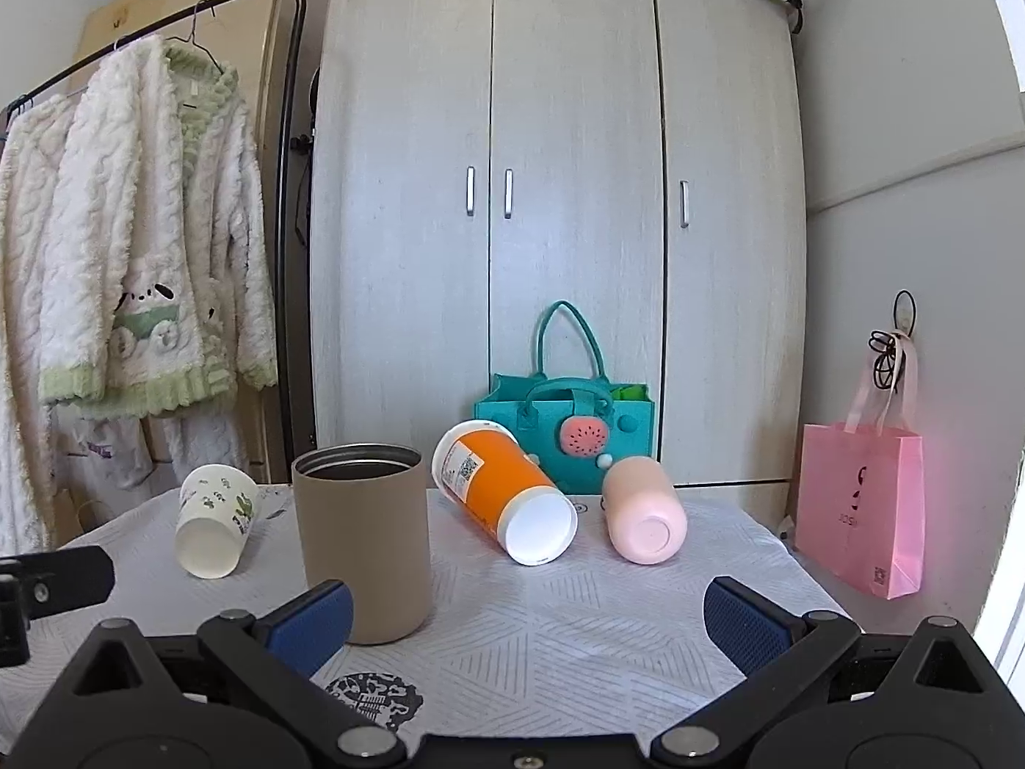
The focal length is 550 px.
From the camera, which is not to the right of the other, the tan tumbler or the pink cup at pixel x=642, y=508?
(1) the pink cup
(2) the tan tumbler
(2)
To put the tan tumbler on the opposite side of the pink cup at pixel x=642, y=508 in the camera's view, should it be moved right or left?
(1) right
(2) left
(1)
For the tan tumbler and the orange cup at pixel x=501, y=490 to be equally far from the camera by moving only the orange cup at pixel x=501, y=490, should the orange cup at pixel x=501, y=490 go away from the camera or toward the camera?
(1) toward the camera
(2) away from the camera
(1)
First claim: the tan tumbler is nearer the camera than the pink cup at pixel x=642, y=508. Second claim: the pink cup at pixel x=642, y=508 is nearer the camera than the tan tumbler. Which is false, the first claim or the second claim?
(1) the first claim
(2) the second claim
(2)
